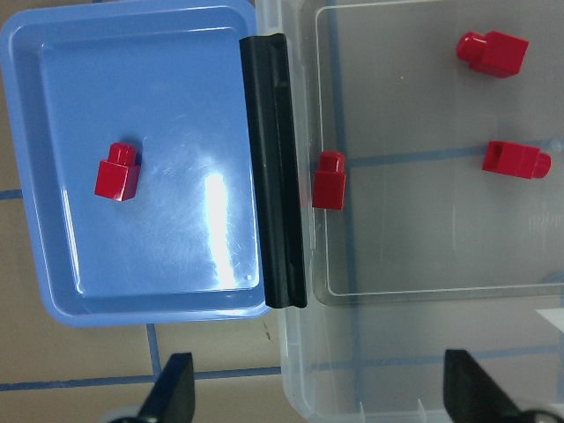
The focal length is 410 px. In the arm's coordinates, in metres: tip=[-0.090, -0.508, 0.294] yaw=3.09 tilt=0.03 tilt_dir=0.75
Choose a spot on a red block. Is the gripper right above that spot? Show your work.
Red block: pixel (494, 53)
Going straight down, the gripper lands at: (307, 276)
Offset right in the picture ≈ 0.181 m
Offset up in the picture ≈ 0.173 m
Picture right, in the arm's axes = (cos(yaw), sin(yaw)) = (cos(3.09), sin(3.09)) = (-0.999, 0.052)
Picture up, in the arm's axes = (-sin(yaw), cos(yaw)) = (-0.052, -0.999)
Move = offset right · picture right + offset up · picture up = 0.181 · (-0.999, 0.052) + 0.173 · (-0.052, -0.999) = (-0.190, -0.163) m
Target = tip + move = (-0.090, -0.508) + (-0.190, -0.163) = (-0.280, -0.671) m
Length of the move = √((-0.190)² + (-0.163)²) = 0.250 m
Lined up (within 0.02 m)? 0.250 ≥ 0.02, so no
